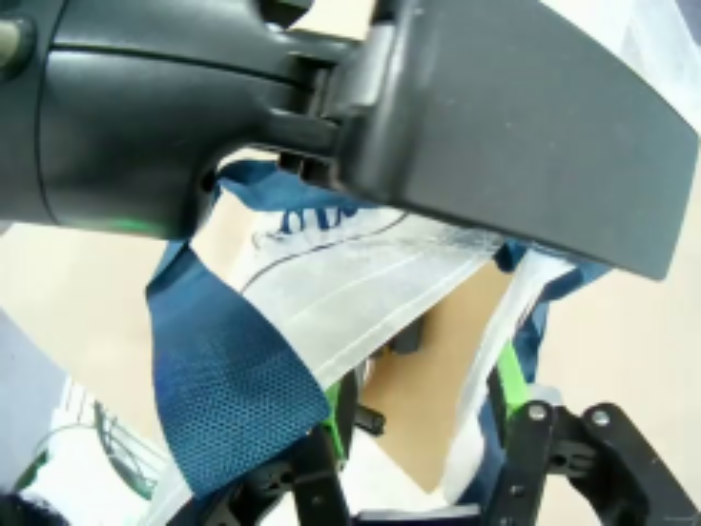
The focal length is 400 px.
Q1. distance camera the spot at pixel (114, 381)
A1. 35.3 centimetres

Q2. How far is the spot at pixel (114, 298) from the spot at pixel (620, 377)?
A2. 51.3 centimetres

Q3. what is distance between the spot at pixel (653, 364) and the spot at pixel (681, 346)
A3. 4.7 centimetres

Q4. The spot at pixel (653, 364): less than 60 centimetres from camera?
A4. yes

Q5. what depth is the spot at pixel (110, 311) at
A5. 35.9 centimetres

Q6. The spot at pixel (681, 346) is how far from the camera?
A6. 31.2 centimetres

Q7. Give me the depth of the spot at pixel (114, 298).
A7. 36.0 centimetres

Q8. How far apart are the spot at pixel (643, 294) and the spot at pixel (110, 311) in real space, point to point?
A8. 54.0 centimetres

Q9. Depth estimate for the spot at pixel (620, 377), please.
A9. 31.9 centimetres

